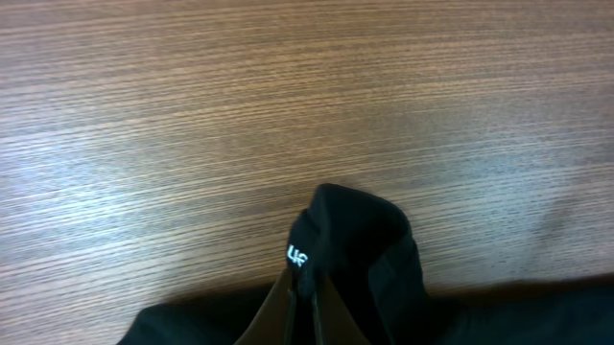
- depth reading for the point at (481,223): 199 mm.
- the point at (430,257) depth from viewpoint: 194 mm.
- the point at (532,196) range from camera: 204 mm.
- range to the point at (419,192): 195 mm.
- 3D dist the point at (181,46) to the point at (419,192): 169 mm.
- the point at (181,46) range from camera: 182 mm.
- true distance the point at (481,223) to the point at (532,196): 42 mm.
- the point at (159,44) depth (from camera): 180 mm.
